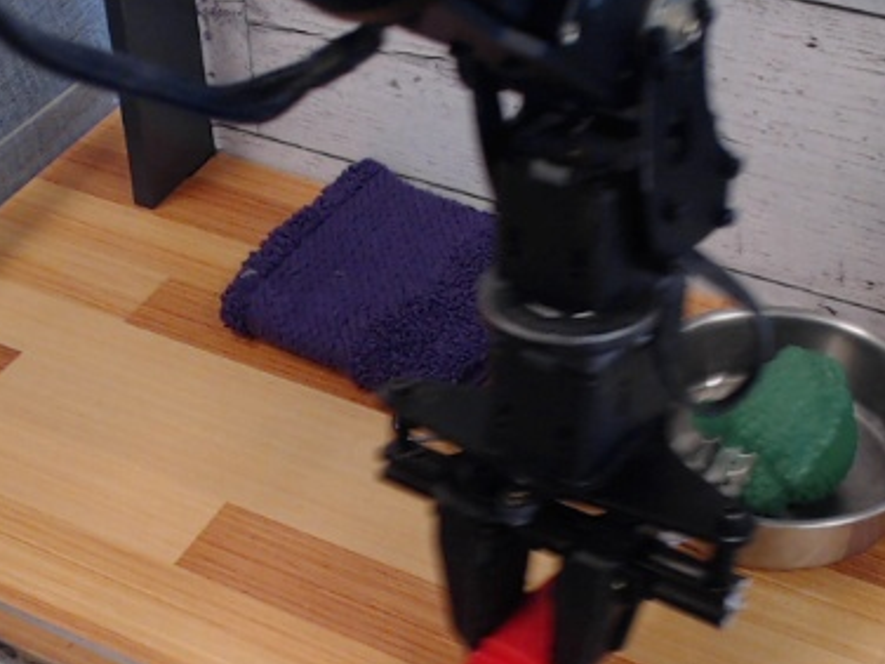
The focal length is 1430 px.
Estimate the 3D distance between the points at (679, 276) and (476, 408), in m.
0.060
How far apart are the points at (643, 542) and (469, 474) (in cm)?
4.7
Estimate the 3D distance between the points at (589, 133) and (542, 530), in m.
0.104
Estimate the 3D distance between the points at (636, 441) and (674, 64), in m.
0.105
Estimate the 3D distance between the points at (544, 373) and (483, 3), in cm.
10.5
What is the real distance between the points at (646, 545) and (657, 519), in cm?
1.8
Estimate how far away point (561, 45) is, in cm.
24.3
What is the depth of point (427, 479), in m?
0.374
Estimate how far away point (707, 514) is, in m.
0.326
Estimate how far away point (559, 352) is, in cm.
30.5
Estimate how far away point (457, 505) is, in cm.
35.7
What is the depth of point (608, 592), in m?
0.341
